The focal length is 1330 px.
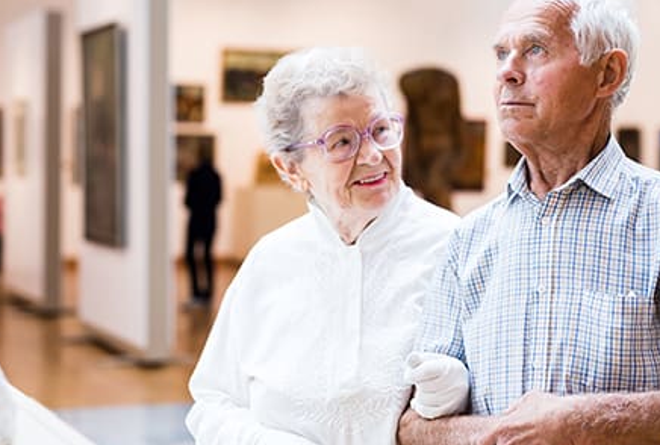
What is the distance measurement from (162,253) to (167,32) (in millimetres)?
2145

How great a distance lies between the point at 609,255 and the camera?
2.67 metres

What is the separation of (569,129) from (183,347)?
461 inches

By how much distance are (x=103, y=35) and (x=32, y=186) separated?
5.07 m

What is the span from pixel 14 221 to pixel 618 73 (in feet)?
58.8

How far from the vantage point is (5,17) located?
24146 mm

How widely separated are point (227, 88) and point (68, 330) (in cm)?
1015

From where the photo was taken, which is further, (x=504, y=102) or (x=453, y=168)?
(x=453, y=168)

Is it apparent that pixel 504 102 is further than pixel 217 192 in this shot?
No

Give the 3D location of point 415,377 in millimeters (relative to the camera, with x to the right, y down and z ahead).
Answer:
(175, 318, 2720)

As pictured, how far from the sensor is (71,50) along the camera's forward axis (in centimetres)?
2441

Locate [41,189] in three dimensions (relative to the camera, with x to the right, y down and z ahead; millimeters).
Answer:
(-3899, -439, 18100)

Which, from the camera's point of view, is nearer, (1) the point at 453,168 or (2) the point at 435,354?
(2) the point at 435,354

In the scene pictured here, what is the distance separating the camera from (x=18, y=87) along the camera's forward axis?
767 inches

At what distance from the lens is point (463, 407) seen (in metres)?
2.84

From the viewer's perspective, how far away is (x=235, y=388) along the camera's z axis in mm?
3246

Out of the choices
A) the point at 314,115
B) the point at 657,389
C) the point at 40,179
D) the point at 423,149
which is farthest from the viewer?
the point at 40,179

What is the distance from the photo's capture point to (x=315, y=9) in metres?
25.3

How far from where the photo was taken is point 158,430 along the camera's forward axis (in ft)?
32.1

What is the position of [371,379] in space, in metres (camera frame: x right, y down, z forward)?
(0.09, 0.36, 3.01)

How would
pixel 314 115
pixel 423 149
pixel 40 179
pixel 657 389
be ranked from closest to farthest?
pixel 657 389
pixel 314 115
pixel 423 149
pixel 40 179

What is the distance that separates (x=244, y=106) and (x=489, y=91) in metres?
5.18

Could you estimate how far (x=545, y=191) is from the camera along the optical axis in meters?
2.83
